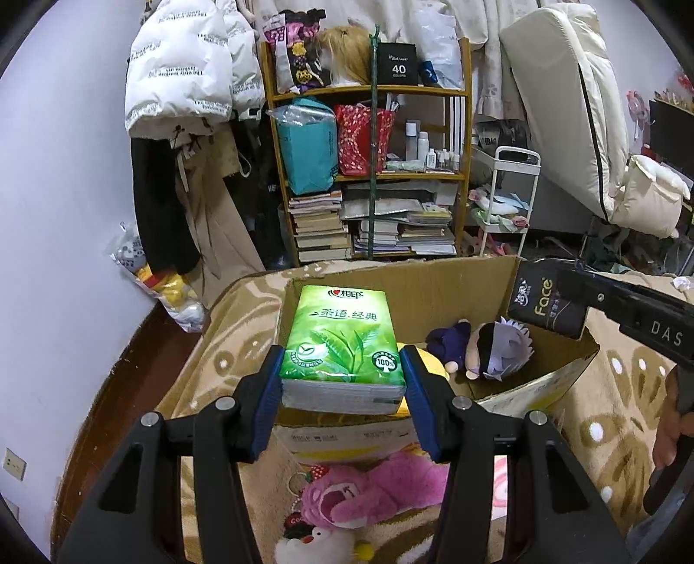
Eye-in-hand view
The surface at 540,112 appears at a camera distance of 25in.
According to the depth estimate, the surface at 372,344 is 5in from the camera.
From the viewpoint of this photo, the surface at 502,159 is 27in away.
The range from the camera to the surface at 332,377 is 4in.
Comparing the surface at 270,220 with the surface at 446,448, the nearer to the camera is the surface at 446,448.
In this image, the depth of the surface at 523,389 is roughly 5in.
